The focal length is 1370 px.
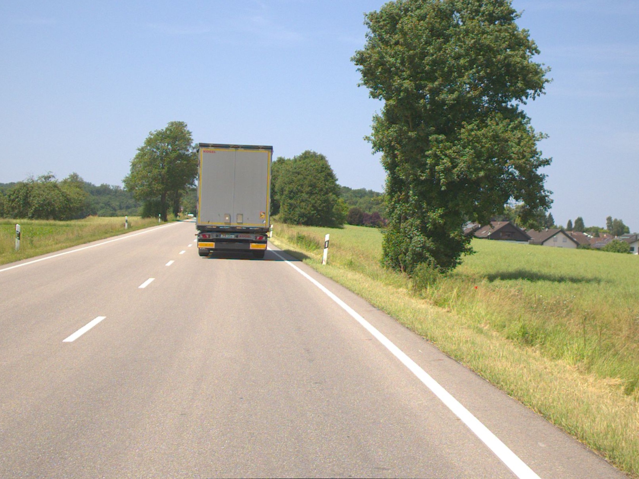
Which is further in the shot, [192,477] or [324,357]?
[324,357]

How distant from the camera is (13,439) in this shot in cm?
941

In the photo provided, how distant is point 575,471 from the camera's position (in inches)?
328

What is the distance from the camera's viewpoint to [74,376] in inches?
510

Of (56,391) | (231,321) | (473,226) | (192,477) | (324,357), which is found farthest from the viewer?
(473,226)

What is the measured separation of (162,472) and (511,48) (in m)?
35.5

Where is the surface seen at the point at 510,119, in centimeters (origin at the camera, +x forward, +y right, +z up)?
(4211, 588, 368)

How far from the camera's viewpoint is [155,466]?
28.0ft

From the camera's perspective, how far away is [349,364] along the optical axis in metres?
14.3

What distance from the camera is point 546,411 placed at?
1095 centimetres

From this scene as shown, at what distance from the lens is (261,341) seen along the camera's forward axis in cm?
1684

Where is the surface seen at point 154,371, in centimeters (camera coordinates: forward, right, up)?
(1348, -162, -129)

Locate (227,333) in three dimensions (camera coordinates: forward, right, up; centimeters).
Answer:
(1791, -121, -122)

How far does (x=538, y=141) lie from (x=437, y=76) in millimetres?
3676

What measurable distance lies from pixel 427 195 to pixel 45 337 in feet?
86.8

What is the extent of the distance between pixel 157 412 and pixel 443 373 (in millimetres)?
3751

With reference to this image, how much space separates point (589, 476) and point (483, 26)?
115 feet

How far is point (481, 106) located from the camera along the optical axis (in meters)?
42.9

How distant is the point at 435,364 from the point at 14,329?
246 inches

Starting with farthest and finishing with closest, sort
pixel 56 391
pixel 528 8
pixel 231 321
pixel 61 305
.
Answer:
pixel 528 8 → pixel 61 305 → pixel 231 321 → pixel 56 391

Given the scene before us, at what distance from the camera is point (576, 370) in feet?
50.6
